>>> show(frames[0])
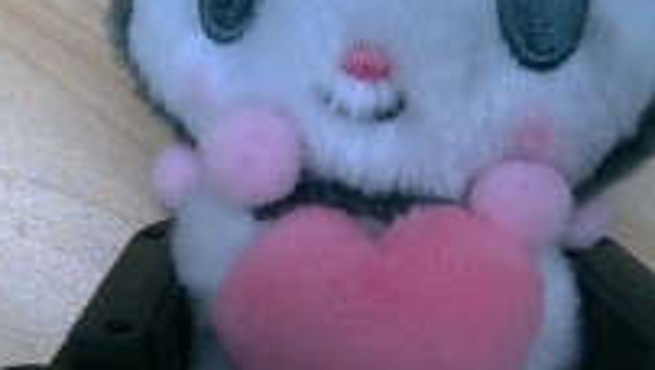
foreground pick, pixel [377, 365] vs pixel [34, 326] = pixel [377, 365]
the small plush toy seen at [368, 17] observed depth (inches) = 2.7
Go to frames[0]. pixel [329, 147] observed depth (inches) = 2.8
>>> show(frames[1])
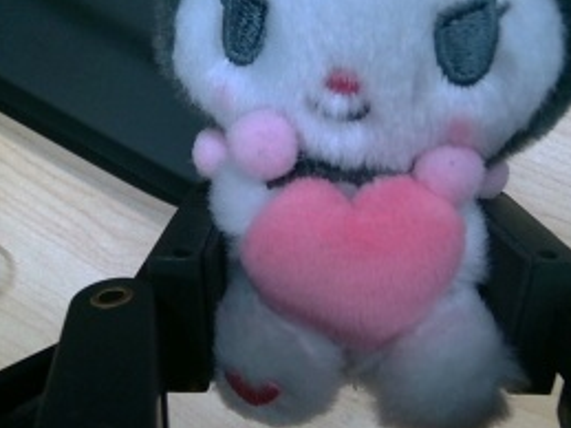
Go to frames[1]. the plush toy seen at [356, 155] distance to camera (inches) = 2.7
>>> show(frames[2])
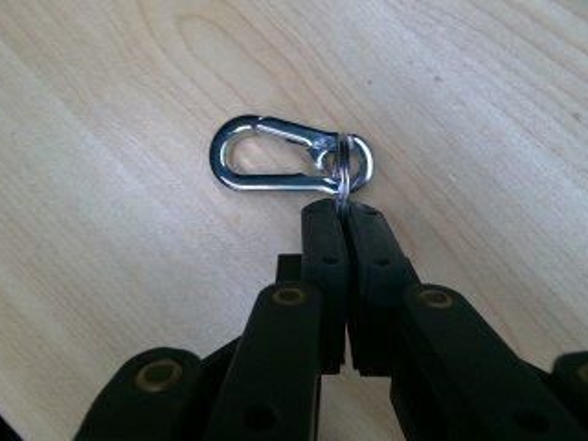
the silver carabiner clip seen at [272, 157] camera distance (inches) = 4.8
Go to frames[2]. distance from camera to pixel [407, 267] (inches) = 3.0
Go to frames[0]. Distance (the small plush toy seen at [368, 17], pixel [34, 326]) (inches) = 3.2
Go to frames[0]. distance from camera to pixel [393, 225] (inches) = 2.9
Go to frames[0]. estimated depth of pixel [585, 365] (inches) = 3.3
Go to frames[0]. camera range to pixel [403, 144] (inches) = 2.8
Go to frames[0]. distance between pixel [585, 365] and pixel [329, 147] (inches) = 1.6
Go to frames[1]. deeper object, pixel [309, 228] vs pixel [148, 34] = pixel [148, 34]
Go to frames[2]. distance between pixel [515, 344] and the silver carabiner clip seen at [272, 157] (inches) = 3.6
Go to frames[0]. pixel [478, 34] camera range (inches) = 2.7
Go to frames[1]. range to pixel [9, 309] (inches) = 9.0
